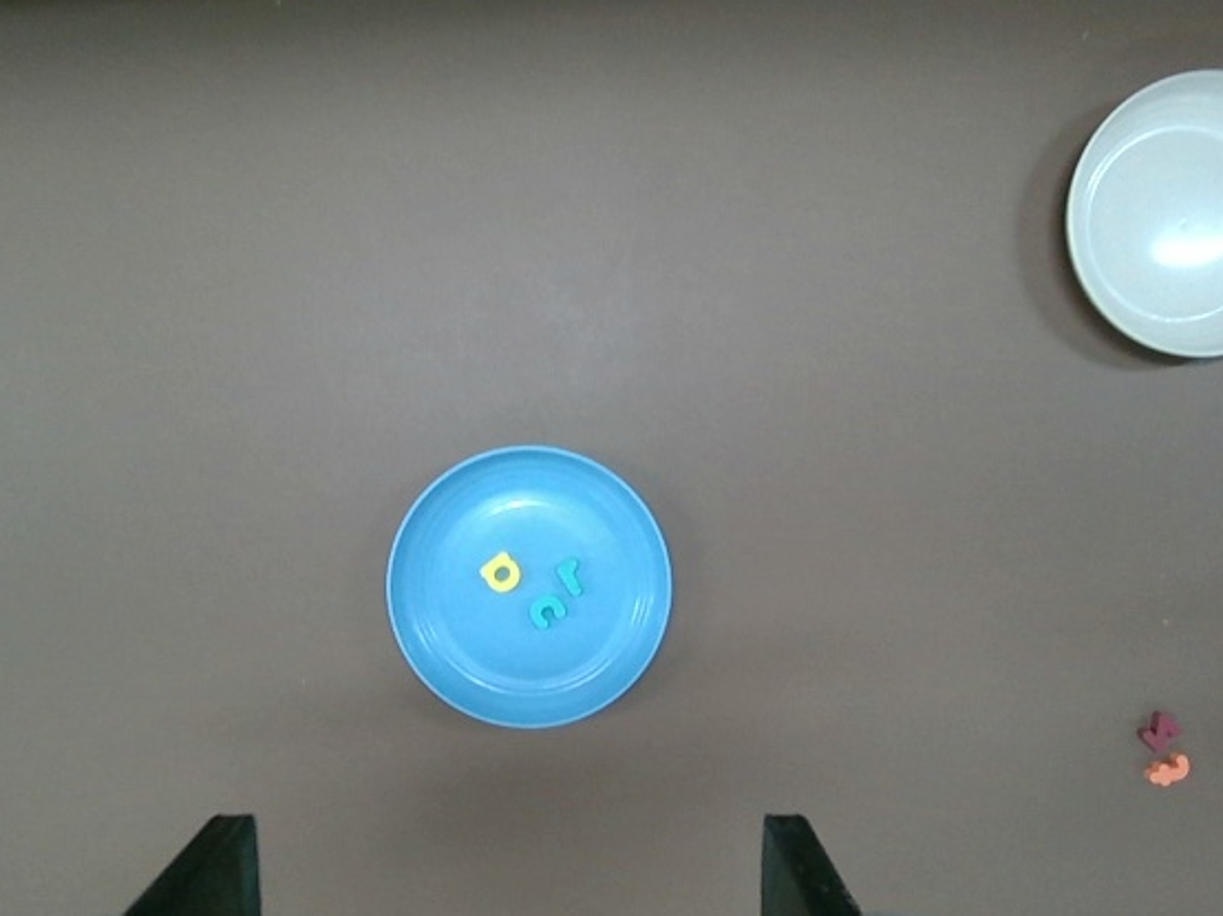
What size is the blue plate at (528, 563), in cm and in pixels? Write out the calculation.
Actual size: about 19.7 cm
Edge pixels: (387, 587), (670, 587)
Size in pixels = 670 - 387 = 283 px
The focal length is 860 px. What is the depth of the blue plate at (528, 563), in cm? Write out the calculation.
Depth = focal length * actual size / size in pixels = 860 * 19.7 / 283 = 59.9 cm
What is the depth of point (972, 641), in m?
0.63
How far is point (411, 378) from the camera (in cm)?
61.2
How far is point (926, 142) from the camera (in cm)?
61.3
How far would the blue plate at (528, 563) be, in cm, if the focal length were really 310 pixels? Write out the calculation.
Depth = focal length * actual size / size in pixels = 310 * 19.7 / 283 = 21.6 cm
